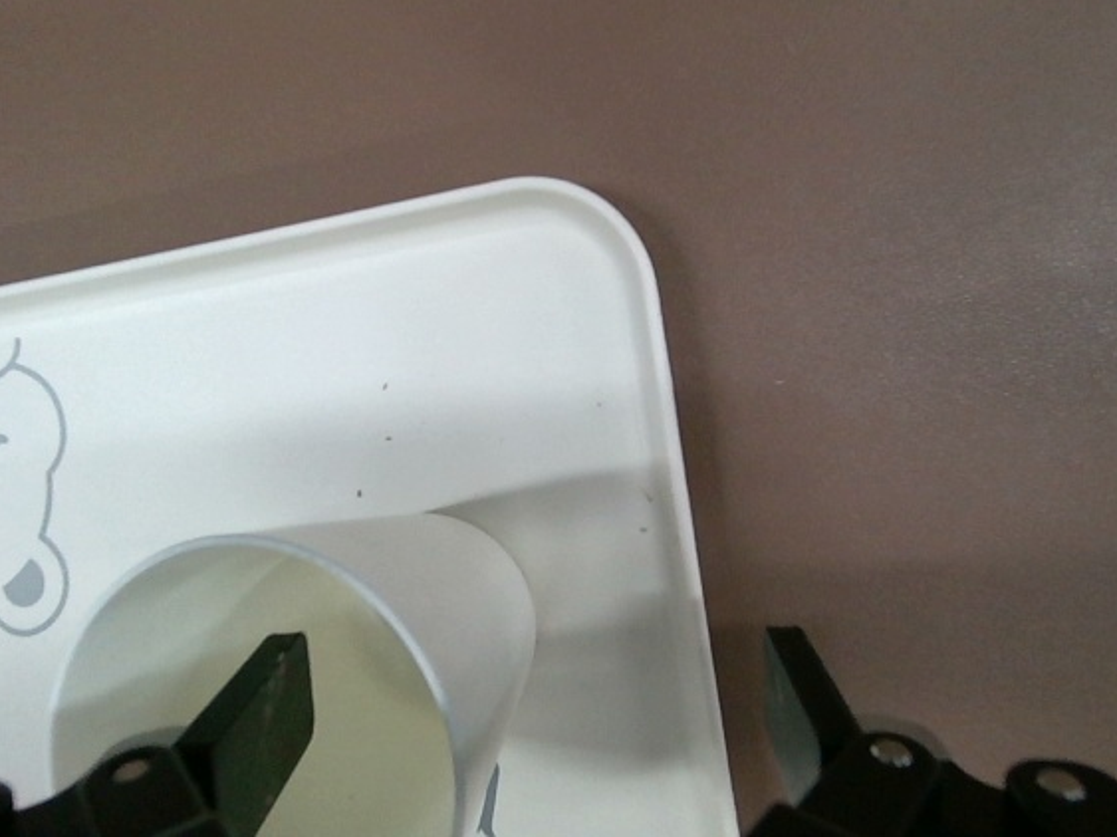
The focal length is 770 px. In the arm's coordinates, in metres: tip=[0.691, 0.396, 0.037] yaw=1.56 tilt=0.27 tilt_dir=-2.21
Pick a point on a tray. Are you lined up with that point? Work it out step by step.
Tray: at (453, 352)
Where the gripper would land: (537, 643)
Offset right in the picture ≈ -0.032 m
Offset up in the picture ≈ 0.065 m
Picture right, in the arm's axes = (cos(yaw), sin(yaw)) = (cos(1.56), sin(1.56)) = (0.011, 1.000)
Picture up, in the arm's axes = (-sin(yaw), cos(yaw)) = (-1.000, 0.011)
Move = offset right * picture right + offset up * picture up = -0.032 * (0.011, 1.000) + 0.065 * (-1.000, 0.011) = (-0.065, -0.031) m
New position = tip + move = (0.691, 0.396) + (-0.065, -0.031) = (0.626, 0.365) m
Length of the move = sqrt((-0.065)^2 + (-0.031)^2) = 0.072 m
Lined up (within 0.02 m)? 0.072 >= 0.02, so no
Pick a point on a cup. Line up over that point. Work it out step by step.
Cup: at (413, 609)
Where the gripper would land: (537, 643)
Offset right in the picture ≈ -0.012 m
Offset up in the picture ≈ 0.016 m
Picture right, in the arm's axes = (cos(yaw), sin(yaw)) = (cos(1.56), sin(1.56)) = (0.011, 1.000)
Picture up, in the arm's axes = (-sin(yaw), cos(yaw)) = (-1.000, 0.011)
Move = offset right * picture right + offset up * picture up = -0.012 * (0.011, 1.000) + 0.016 * (-1.000, 0.011) = (-0.016, -0.012) m
New position = tip + move = (0.691, 0.396) + (-0.016, -0.012) = (0.675, 0.384) m
Length of the move = sqrt((-0.016)^2 + (-0.012)^2) = 0.02000 m
Lined up before the move (within 0.02 m)? 0.02000 >= 0.02, so no
